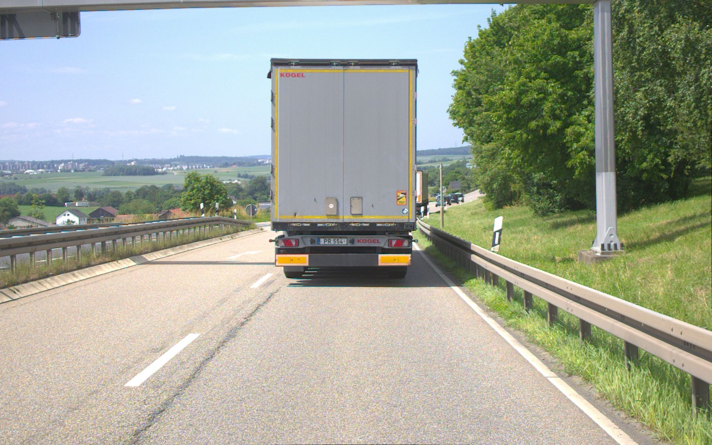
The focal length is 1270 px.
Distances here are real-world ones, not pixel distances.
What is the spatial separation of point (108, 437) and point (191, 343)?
539 centimetres

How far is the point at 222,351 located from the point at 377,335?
7.50 ft

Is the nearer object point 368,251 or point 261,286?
point 261,286

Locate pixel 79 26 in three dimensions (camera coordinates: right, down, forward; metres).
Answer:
(-6.46, -4.48, 29.99)

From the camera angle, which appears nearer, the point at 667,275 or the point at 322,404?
the point at 322,404

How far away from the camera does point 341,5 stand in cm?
2865

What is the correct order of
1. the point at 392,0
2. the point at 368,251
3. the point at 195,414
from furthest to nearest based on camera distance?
the point at 392,0, the point at 368,251, the point at 195,414

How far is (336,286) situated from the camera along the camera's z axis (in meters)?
22.6

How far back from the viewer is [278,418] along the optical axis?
8955 millimetres

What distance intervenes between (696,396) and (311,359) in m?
4.71

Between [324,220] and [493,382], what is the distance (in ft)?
35.7

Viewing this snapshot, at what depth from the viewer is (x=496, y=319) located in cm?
1658

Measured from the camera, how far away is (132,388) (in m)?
10.4

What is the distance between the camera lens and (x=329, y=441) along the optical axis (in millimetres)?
8186

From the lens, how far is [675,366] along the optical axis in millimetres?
8242

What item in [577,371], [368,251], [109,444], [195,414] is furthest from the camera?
[368,251]

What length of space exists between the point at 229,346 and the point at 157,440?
17.4ft

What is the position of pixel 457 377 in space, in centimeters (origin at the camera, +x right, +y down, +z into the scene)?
(92, 140, 1123)

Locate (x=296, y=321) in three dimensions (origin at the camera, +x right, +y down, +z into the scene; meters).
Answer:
(-0.74, 1.31, 16.25)

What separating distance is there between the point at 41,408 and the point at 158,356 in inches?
126

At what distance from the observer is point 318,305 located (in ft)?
61.5

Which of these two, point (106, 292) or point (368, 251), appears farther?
point (368, 251)

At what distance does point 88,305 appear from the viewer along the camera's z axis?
18706 millimetres
